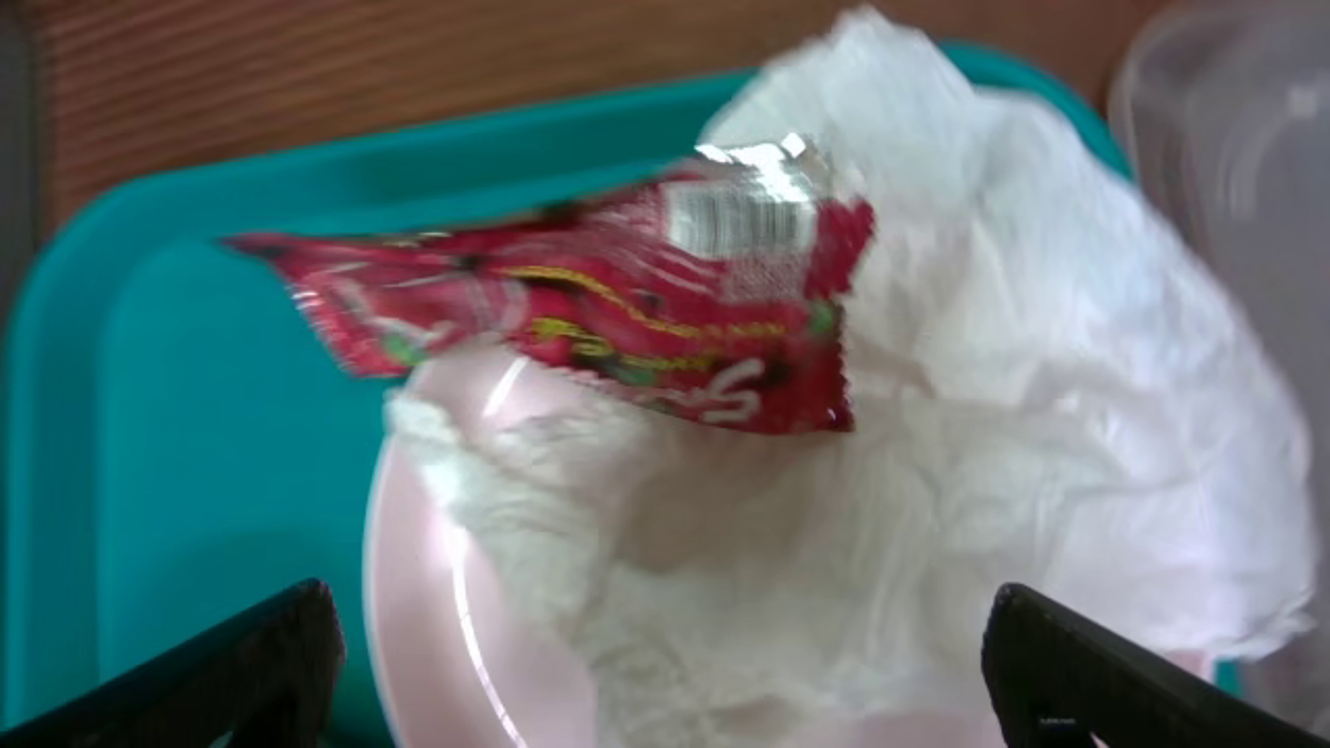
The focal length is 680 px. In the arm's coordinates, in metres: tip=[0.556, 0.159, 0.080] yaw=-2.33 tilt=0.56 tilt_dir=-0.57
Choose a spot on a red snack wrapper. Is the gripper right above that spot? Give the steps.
Red snack wrapper: at (661, 287)
Going straight down, the gripper lands at: (693, 548)
Error right in the picture ≈ -0.003 m
Error up in the picture ≈ 0.056 m
Picture right, in the arm's axes = (cos(yaw), sin(yaw)) = (cos(-2.33), sin(-2.33)) = (-0.688, -0.725)
Picture up, in the arm's axes = (-sin(yaw), cos(yaw)) = (0.725, -0.688)
Move = error right * picture right + error up * picture up = -0.003 * (-0.688, -0.725) + 0.056 * (0.725, -0.688) = (0.043, -0.036) m
New position = tip + move = (0.556, 0.159) + (0.043, -0.036) = (0.599, 0.123) m
Length of the move = sqrt(0.043^2 + (-0.036)^2) = 0.056 m
Lined up (within 0.02 m)? 0.056 >= 0.02, so no
